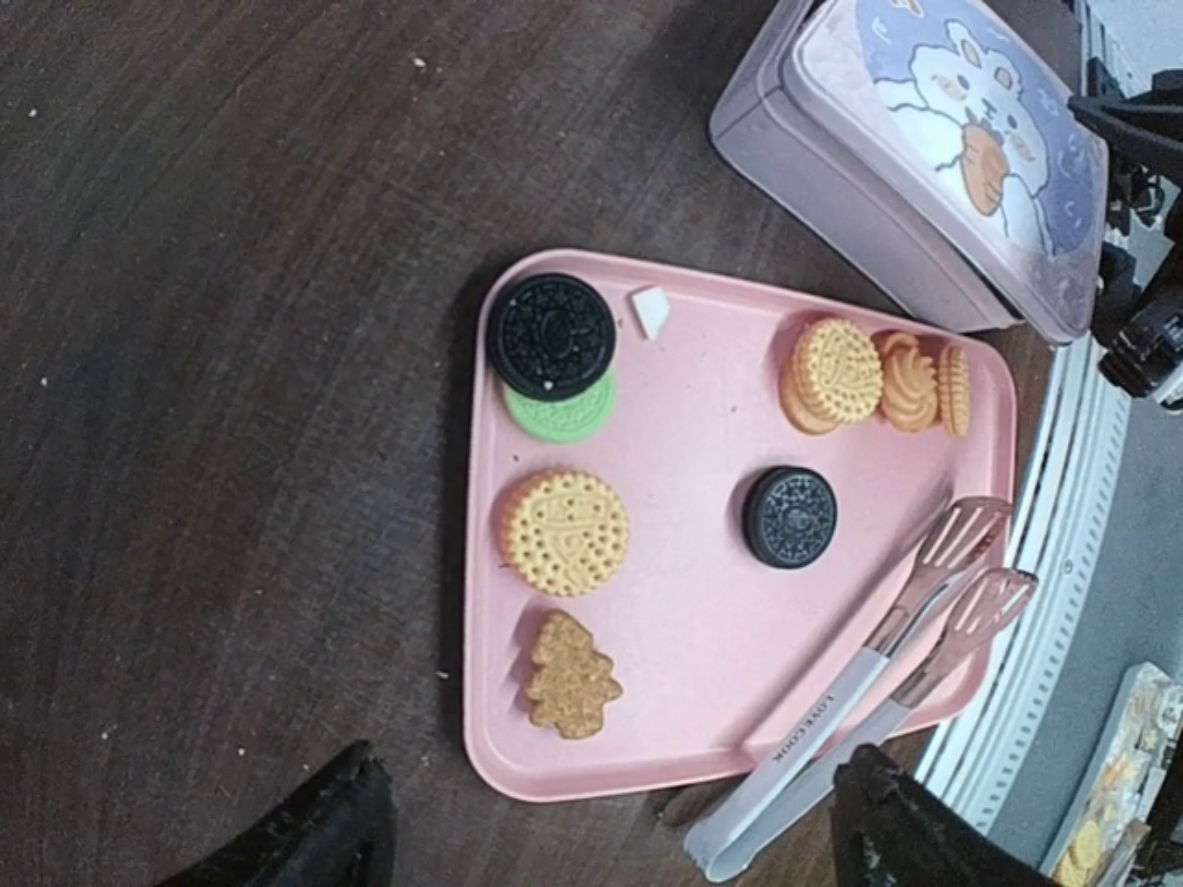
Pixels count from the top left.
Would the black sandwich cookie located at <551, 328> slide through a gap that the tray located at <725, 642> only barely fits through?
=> yes
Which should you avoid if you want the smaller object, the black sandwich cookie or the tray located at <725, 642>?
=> the tray
